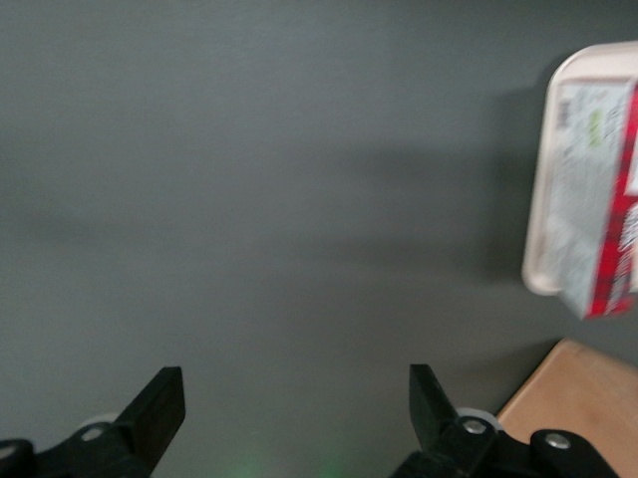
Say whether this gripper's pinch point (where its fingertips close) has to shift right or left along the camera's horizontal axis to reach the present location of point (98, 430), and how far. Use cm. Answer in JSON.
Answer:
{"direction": "left", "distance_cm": 4.8}

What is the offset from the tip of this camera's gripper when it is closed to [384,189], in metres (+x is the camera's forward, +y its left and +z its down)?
(0.268, -0.082, -0.113)

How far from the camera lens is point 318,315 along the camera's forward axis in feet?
1.640

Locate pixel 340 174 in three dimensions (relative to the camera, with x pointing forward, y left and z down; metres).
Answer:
(0.426, -0.021, -0.077)

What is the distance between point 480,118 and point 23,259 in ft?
1.862

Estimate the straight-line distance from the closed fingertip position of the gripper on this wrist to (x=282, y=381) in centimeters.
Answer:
41.2

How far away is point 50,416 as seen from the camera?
0.593 m

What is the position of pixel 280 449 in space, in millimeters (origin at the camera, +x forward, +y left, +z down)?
(603, 65, 322)

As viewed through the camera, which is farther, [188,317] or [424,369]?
[188,317]

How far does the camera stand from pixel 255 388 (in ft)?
1.818

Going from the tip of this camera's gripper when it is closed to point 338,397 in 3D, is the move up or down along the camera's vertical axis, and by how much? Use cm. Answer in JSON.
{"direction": "down", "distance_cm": 16.9}

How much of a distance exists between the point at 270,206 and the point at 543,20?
326mm

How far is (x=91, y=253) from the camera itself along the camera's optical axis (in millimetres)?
477

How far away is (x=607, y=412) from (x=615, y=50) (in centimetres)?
36.3

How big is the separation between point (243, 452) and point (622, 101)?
0.648 meters

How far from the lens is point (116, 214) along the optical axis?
0.456 m

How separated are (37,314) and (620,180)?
26.65 inches

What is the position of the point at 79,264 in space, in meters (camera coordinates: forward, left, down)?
(0.484, 0.305, 0.025)

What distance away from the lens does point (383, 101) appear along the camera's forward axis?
1.295ft

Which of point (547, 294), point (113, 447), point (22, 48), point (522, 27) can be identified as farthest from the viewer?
point (547, 294)

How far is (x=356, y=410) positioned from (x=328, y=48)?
47.6cm

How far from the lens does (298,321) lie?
50.5 cm

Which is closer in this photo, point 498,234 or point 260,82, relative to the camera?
point 260,82

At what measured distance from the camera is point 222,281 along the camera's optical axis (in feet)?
1.594

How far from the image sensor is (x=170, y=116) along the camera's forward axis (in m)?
0.408

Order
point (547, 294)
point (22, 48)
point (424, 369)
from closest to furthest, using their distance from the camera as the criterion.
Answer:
point (424, 369) < point (22, 48) < point (547, 294)
